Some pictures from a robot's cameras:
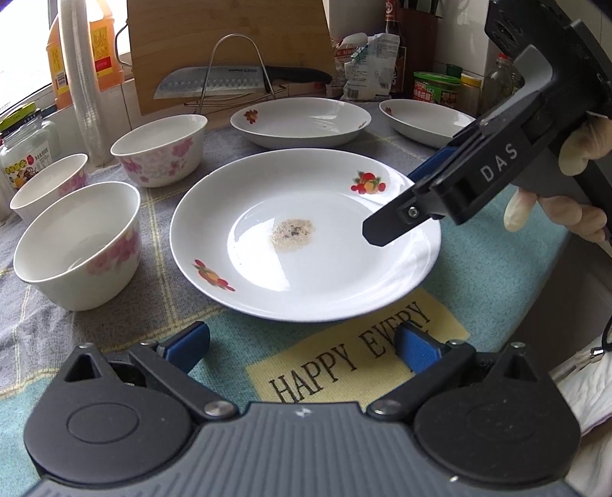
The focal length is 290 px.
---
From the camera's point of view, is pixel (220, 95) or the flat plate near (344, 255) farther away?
pixel (220, 95)
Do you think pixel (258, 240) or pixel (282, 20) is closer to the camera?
pixel (258, 240)
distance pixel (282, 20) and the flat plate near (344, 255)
roughly 44.7 centimetres
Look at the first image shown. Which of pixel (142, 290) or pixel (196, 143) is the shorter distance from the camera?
pixel (142, 290)
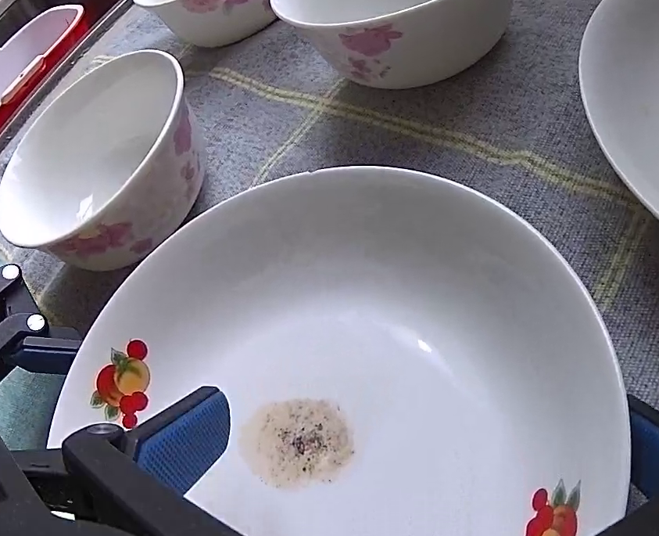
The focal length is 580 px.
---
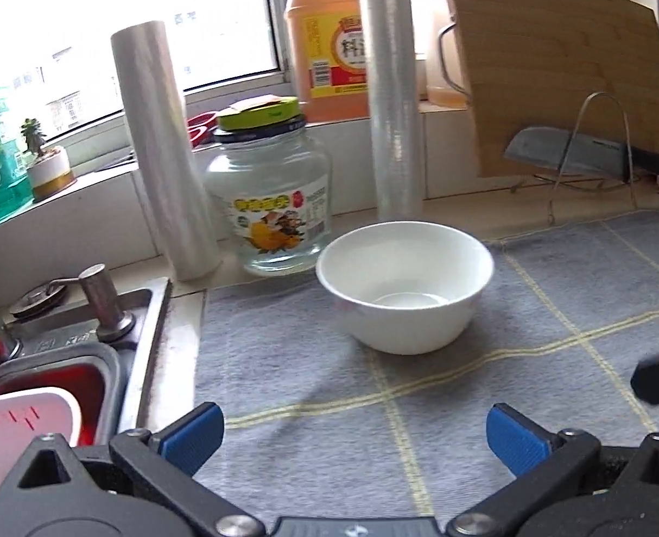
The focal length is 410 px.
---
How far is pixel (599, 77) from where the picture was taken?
roughly 36.9 centimetres
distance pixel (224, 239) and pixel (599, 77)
roughly 47.5 centimetres
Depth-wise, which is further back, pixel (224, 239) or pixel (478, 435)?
pixel (224, 239)
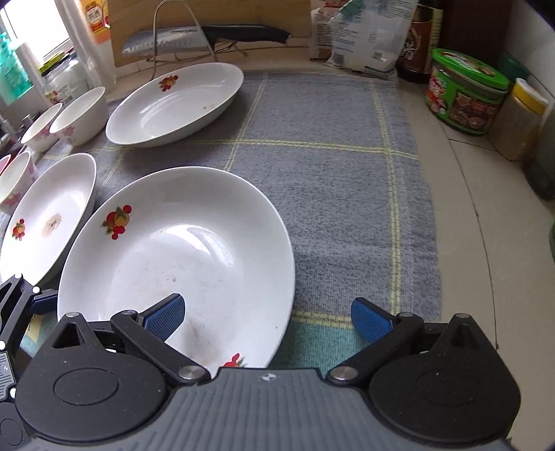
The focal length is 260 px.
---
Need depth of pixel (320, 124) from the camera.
roughly 24.5 centimetres
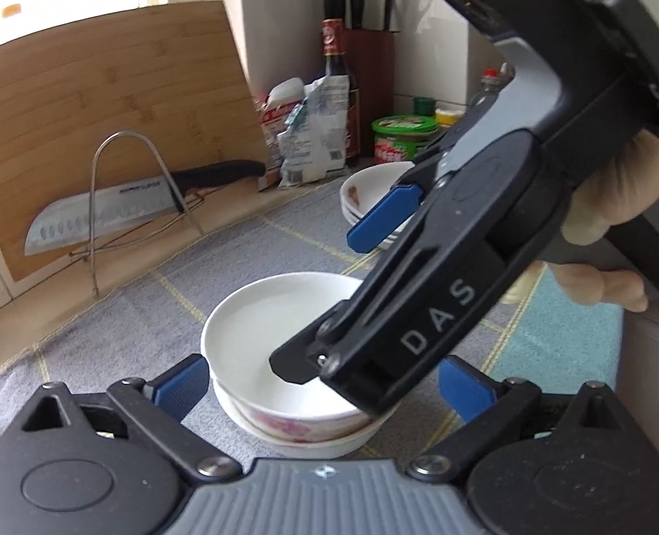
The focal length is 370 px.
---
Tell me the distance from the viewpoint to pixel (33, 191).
roughly 27.0 centimetres
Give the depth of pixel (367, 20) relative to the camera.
roughly 56.4 centimetres
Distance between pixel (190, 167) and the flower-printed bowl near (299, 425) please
roughly 34.4 centimetres
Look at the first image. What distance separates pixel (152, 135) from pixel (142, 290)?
roughly 21.6 centimetres
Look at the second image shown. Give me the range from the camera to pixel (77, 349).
roughly 19.8 centimetres
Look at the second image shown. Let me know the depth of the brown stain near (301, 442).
roughly 16.8 centimetres
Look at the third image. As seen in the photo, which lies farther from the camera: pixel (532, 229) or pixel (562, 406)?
pixel (532, 229)
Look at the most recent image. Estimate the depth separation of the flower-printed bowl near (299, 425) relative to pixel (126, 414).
roughly 6.7 centimetres
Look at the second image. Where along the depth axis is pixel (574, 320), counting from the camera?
roughly 12.7 centimetres
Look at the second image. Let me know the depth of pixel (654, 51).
roughly 18.2 centimetres
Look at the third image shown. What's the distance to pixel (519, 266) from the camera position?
roughly 33.0 centimetres
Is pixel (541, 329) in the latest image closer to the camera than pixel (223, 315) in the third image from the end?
yes
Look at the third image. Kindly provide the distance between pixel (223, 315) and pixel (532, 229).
roughly 31.7 centimetres
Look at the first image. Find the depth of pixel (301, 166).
roughly 26.1 centimetres
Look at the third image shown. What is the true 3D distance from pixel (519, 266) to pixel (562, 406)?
roughly 15.8 centimetres
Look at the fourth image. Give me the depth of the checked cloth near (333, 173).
roughly 20.8 centimetres
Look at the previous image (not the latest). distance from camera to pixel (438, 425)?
roughly 3.1 centimetres
